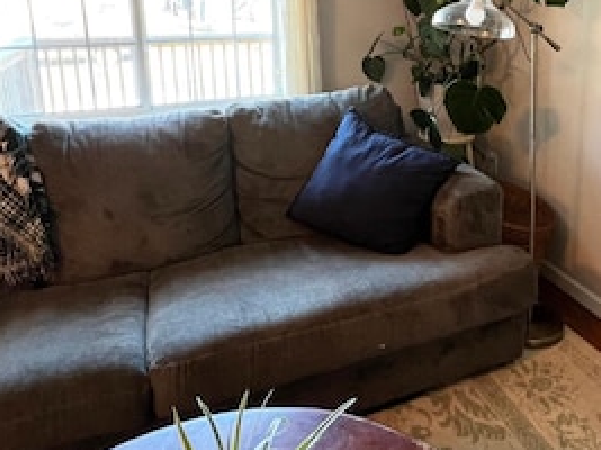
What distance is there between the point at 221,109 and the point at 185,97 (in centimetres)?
50

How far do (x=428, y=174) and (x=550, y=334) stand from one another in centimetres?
81

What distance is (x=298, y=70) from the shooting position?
2.71 m

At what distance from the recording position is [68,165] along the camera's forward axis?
2178mm

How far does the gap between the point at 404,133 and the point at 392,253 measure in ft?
2.10

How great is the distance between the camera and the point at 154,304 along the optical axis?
1975 mm

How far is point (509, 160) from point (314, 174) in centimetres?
116

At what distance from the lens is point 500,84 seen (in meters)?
2.77

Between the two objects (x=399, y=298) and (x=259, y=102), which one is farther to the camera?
(x=259, y=102)

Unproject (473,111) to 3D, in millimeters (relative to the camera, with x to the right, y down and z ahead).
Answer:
(696, -450, 2249)

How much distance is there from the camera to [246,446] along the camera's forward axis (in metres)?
1.27

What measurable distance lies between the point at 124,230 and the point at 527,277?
4.49 feet

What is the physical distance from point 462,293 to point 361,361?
1.21ft

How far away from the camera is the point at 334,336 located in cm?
181

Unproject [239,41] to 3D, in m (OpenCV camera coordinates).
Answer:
(-0.27, -0.87, 2.77)

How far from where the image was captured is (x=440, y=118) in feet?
8.72

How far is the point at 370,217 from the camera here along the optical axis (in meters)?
2.07

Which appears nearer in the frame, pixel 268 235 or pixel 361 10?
pixel 268 235

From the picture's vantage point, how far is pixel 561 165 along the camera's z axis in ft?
7.99

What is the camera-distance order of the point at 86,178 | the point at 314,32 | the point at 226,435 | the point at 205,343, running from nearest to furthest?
the point at 226,435 < the point at 205,343 < the point at 86,178 < the point at 314,32

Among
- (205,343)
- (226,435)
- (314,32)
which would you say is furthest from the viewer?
(314,32)

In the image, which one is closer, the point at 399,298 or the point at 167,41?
the point at 399,298

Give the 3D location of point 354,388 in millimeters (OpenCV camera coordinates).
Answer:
(189, 479, 1949)
